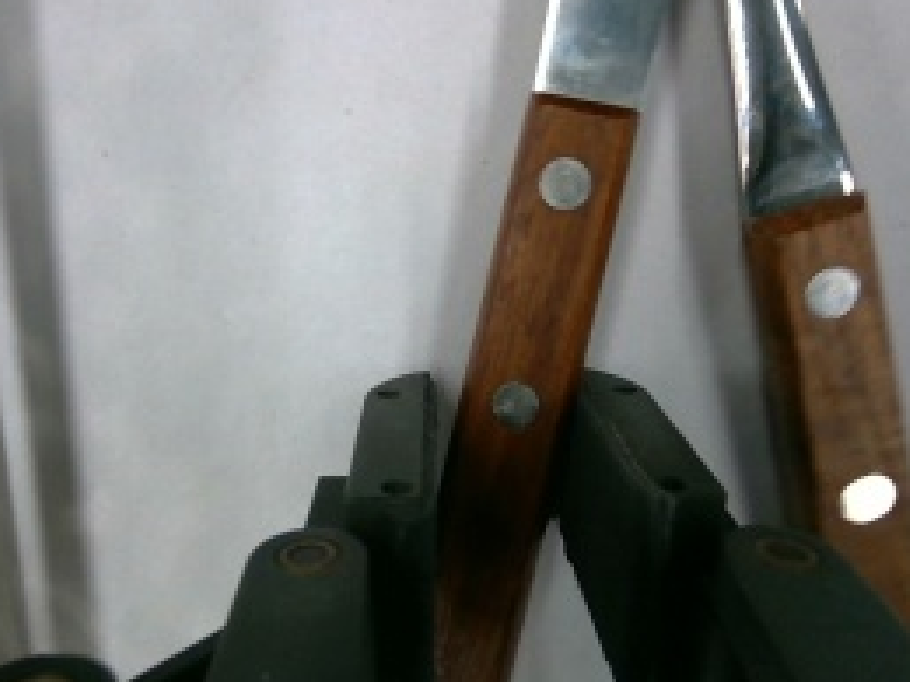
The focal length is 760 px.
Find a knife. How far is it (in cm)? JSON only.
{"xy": [533, 365], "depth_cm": 8.5}
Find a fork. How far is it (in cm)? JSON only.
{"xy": [827, 313], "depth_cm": 9.1}
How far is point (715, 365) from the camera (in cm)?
10.2
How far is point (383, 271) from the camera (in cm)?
10.5
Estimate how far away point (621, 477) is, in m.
0.07
